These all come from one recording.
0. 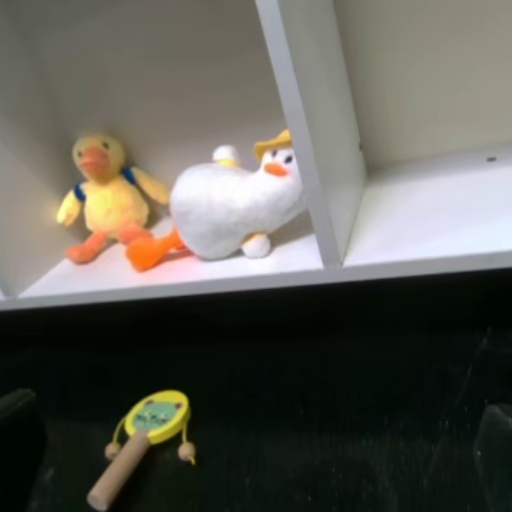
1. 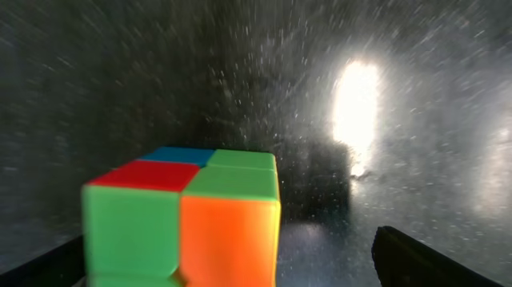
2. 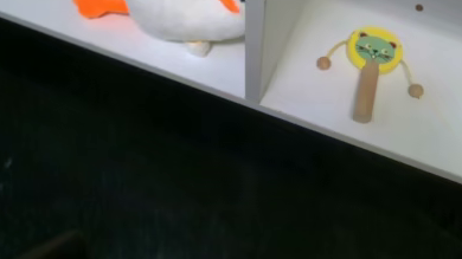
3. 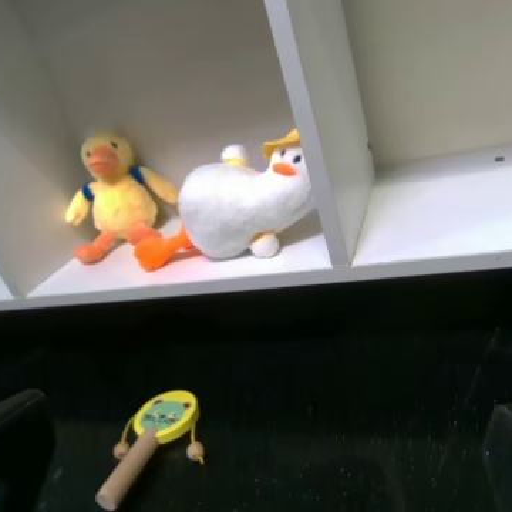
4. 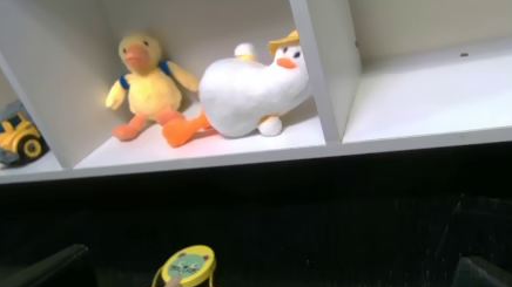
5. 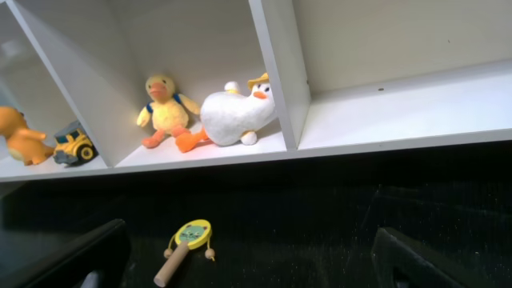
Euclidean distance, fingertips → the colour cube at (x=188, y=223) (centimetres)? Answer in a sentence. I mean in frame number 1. The gap between the jaw tips and the colour cube at (x=188, y=223) is about 4 cm.
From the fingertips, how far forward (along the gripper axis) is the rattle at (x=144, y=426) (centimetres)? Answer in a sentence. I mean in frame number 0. Measured along the approach axis, the fingertips are short of the rattle at (x=144, y=426) by 17 cm.
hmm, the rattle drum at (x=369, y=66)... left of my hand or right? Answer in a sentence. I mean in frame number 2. Relative to my fingers, the rattle drum at (x=369, y=66) is on my right.
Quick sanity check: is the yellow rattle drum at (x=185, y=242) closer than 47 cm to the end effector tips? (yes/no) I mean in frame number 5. yes
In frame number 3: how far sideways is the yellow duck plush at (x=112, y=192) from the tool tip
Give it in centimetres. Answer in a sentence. The left/right displacement of the yellow duck plush at (x=112, y=192) relative to the tool tip is 17 cm left.
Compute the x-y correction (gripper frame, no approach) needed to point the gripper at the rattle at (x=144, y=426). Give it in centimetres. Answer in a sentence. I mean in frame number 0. For a straight-on approach to the rattle at (x=144, y=426), shift the end effector 9 cm left and 19 cm down.
